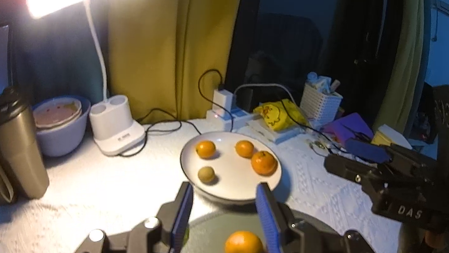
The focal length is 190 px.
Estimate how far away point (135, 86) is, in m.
0.364
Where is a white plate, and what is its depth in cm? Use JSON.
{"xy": [237, 183], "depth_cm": 31.3}
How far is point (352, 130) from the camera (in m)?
0.475
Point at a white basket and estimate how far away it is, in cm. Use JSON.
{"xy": [320, 107], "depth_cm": 49.0}
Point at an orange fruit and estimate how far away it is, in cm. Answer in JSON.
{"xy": [242, 246], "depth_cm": 18.2}
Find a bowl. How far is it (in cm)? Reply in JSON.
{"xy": [60, 140], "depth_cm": 24.2}
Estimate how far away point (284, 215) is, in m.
0.085
